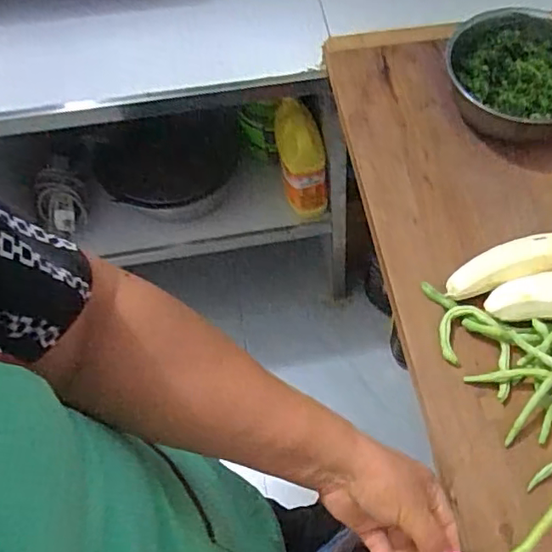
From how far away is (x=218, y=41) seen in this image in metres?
0.997

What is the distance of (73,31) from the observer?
1027mm

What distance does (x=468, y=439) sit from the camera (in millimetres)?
549

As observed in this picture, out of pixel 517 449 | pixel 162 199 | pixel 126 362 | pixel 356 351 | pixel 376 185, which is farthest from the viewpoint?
pixel 356 351

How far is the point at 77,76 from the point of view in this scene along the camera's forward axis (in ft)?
3.537

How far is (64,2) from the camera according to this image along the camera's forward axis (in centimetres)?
99.8

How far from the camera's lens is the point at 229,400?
0.365 meters

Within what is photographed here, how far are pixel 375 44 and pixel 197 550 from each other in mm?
703

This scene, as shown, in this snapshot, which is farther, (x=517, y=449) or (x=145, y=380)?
(x=517, y=449)

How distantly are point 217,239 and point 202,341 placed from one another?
0.827 meters

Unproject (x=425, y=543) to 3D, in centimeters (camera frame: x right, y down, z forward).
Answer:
(10.4, 18.9, 37.5)

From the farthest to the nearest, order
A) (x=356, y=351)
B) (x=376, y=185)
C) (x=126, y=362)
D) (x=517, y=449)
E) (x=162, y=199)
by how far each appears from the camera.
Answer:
(x=356, y=351) → (x=162, y=199) → (x=376, y=185) → (x=517, y=449) → (x=126, y=362)

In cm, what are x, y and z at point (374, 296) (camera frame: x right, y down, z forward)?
(22.9, 5.0, 129.9)

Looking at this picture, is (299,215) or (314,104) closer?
(314,104)

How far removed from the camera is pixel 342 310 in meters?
1.336

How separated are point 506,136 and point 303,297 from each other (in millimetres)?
734

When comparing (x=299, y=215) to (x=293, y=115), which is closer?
(x=293, y=115)

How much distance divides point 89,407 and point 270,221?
819 mm

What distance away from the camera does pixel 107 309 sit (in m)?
0.338

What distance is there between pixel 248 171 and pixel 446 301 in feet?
2.096

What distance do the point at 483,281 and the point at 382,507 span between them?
1.030 ft

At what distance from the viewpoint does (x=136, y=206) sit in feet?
3.735

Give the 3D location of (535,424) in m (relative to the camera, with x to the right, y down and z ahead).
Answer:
(0.261, 0.149, 0.535)
